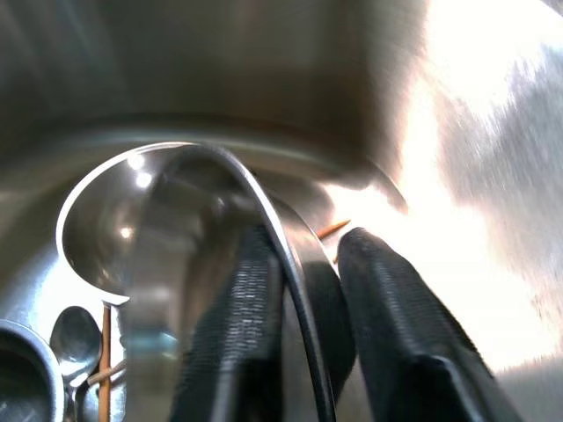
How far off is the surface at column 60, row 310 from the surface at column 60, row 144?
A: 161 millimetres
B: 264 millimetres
A
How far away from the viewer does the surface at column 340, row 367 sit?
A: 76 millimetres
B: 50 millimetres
A
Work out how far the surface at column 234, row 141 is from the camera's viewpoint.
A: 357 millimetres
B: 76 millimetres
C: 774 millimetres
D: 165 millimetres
A
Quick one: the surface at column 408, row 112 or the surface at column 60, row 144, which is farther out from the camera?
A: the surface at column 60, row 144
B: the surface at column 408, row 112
A
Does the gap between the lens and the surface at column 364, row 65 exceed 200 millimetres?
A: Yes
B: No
A
